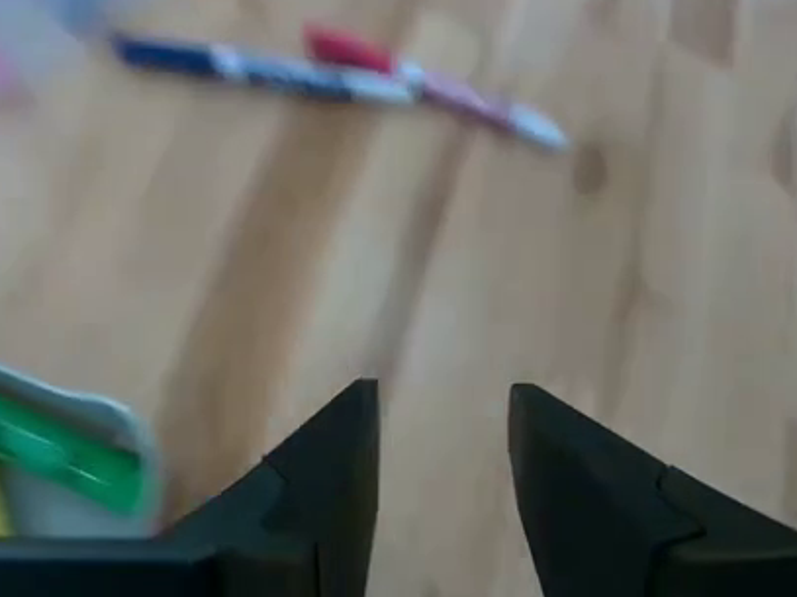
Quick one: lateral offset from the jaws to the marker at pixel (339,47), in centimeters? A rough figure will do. 4 to the left
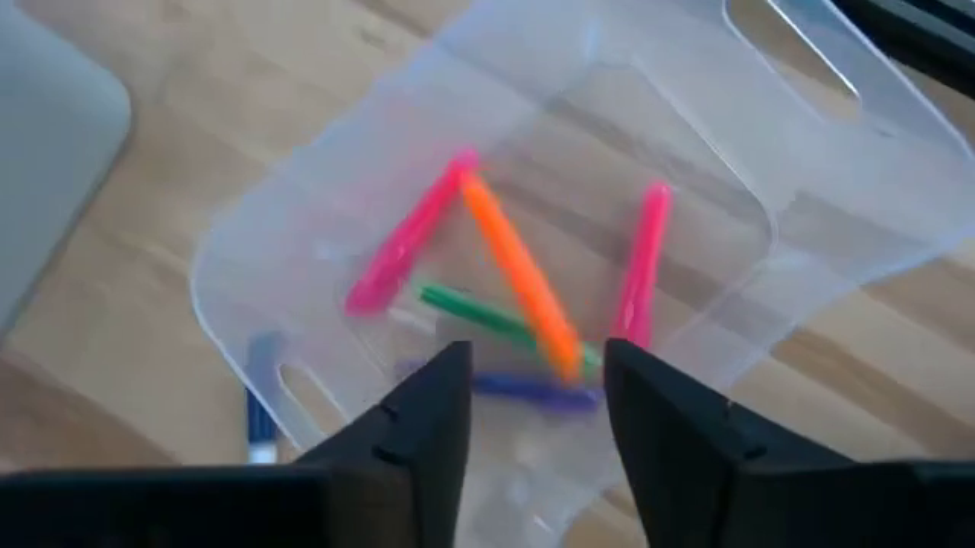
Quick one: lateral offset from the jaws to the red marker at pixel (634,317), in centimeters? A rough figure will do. 5 to the right
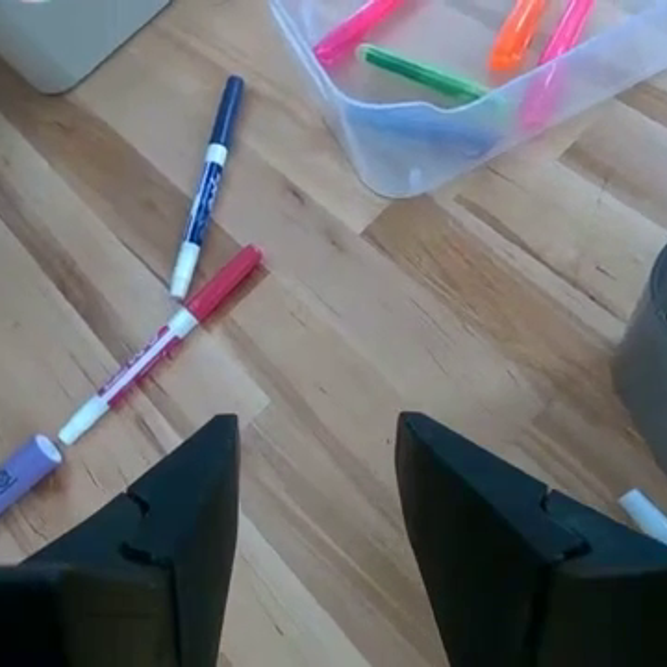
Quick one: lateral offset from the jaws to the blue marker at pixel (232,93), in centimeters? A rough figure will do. 3 to the left
